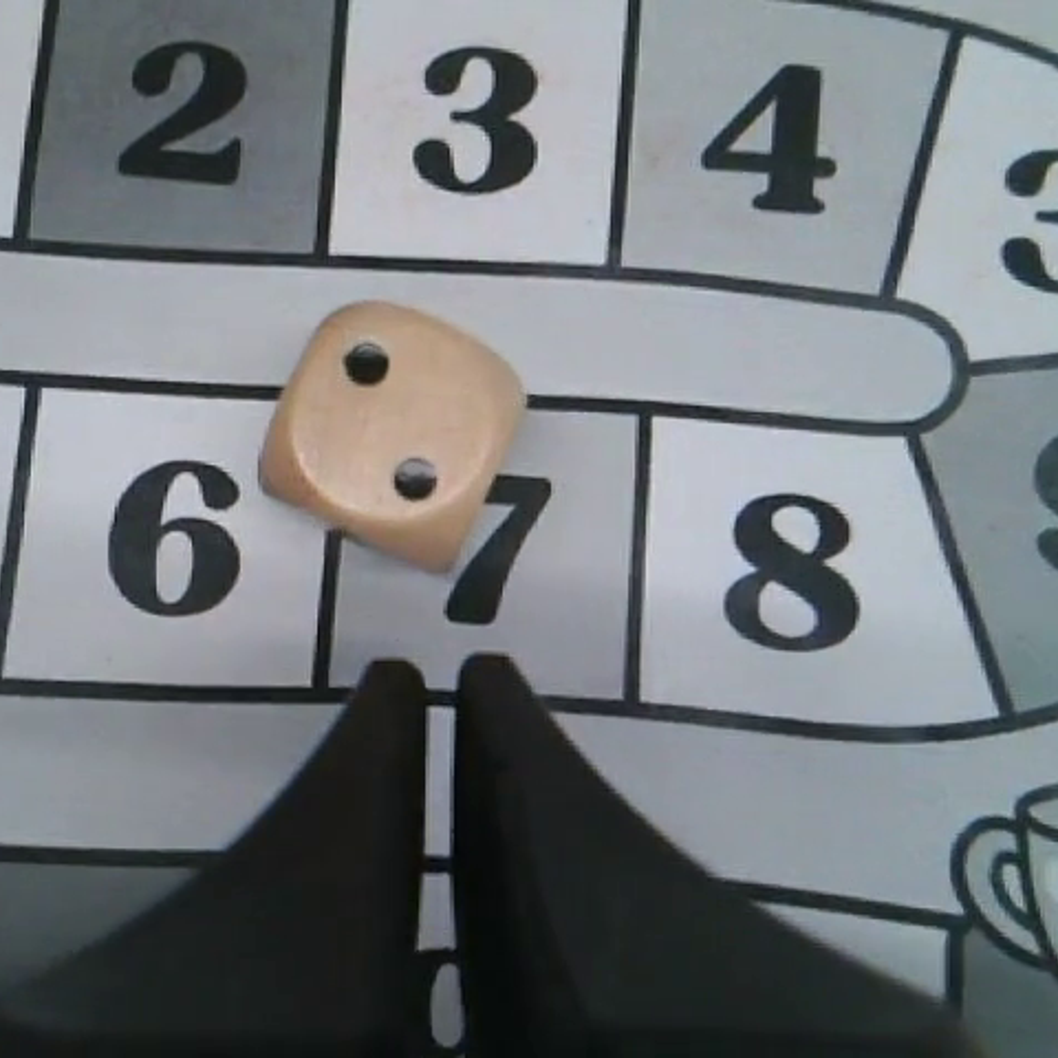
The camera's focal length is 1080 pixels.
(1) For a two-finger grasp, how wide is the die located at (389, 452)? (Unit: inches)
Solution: 1.1 in
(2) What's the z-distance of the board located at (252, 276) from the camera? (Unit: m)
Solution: 0.167 m
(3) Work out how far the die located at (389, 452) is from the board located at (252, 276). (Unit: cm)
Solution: 4.8 cm
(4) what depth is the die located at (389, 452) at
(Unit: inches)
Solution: 5.3 in
